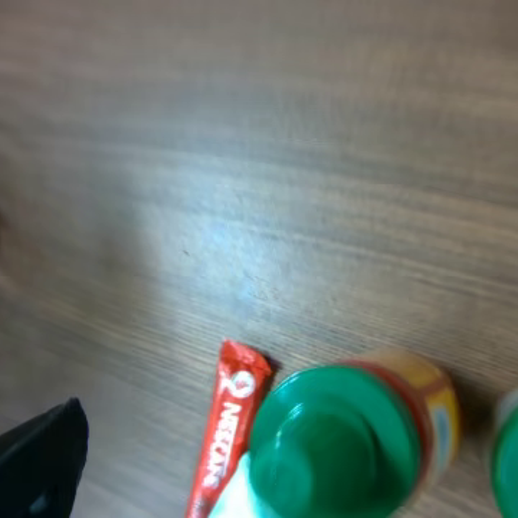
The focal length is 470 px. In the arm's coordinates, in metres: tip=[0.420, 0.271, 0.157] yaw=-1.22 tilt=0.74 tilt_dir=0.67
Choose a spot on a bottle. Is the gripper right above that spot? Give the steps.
Bottle: at (356, 426)
Going straight down, the gripper lands at: (347, 417)
Gap right in the image ≈ 0.001 m
Gap up in the image ≈ -0.003 m
Image right, in the arm's axes = (cos(yaw), sin(yaw)) = (cos(-1.22), sin(-1.22)) = (0.344, -0.939)
Image up, in the arm's axes = (-sin(yaw), cos(yaw)) = (0.939, 0.344)
Move = gap right × image right + gap up × image up = 0.001 × (0.344, -0.939) + (-0.003) × (0.939, 0.344) = (-0.002, -0.002) m
New position = tip + move = (0.420, 0.271) + (-0.002, -0.002) = (0.418, 0.269) m
Distance to move = √((-0.002)² + (-0.002)²) = 0.003 m
Lined up (within 0.02 m)? 0.003 < 0.02, so yes
